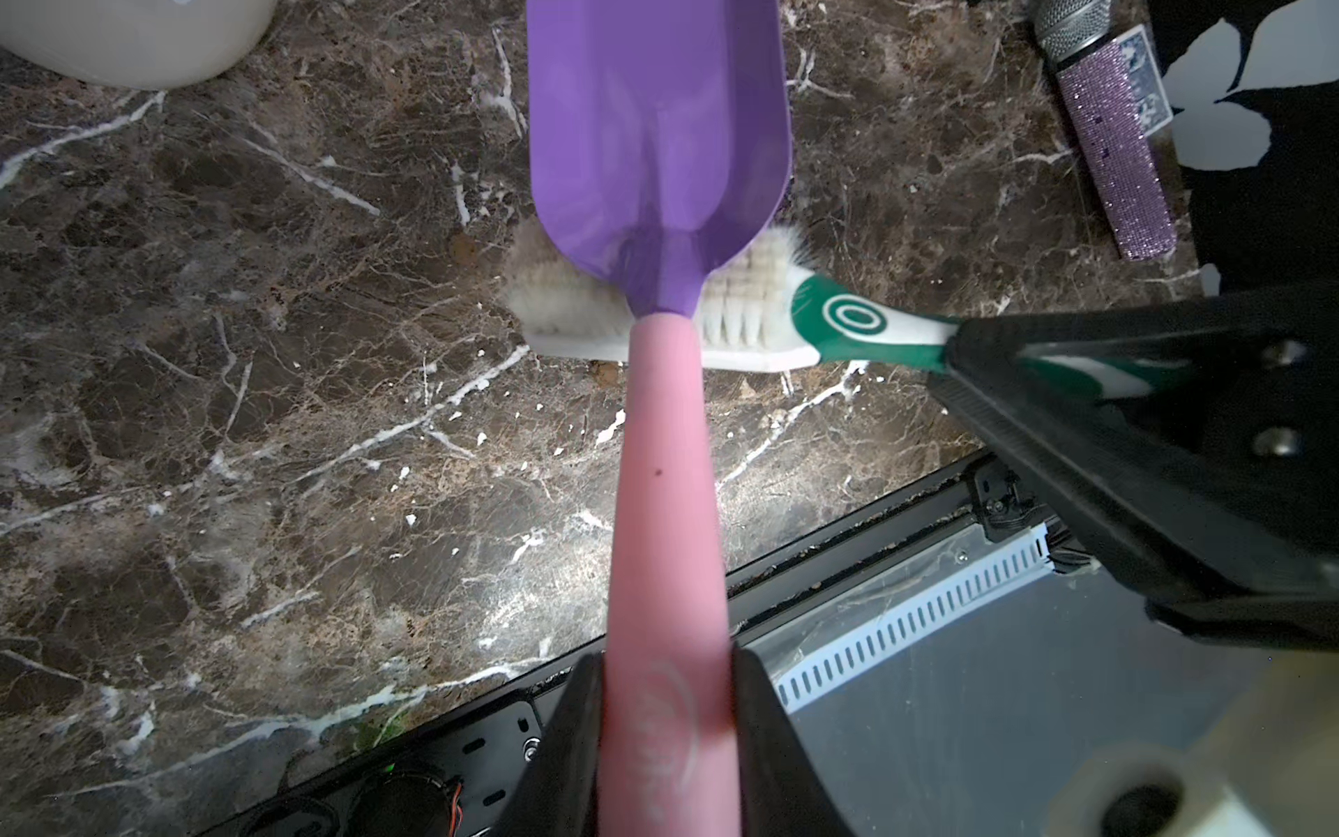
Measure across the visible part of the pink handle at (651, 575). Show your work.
True size ≈ 2.1 cm
Edge pixels: (611, 577), (724, 574)
Size in pixels = √((724 − 611)² + (577 − 574)²) = 113 px
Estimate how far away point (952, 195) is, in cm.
41.7
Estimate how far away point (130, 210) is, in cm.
28.4
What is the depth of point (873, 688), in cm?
41.4
